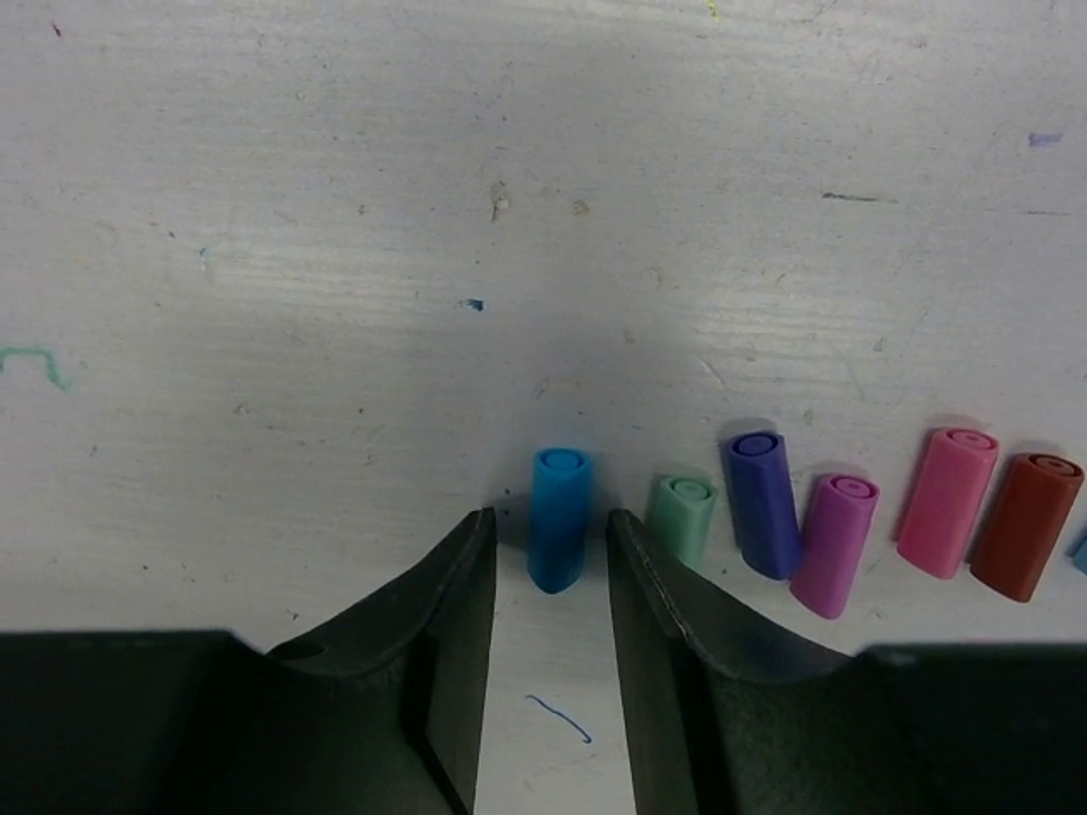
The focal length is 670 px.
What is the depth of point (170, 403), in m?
0.143
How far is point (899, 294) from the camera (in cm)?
12.6
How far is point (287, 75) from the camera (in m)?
0.115
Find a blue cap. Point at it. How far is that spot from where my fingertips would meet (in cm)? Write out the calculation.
Where the fingertips would meet: pixel (550, 498), depth ≈ 14.9 cm
Blue cap: pixel (756, 466), depth ≈ 13.3 cm
Forward = object depth - fingertip depth = 13.3 - 14.9 = -1.6 cm
Right of the fingertips ≈ 4.1 cm
Down from the fingertips ≈ -0.8 cm
Straight-line distance = √(forward² + right² + down²) = √((-1.6)² + 4.1² + (-0.8)²) = 4.5 cm
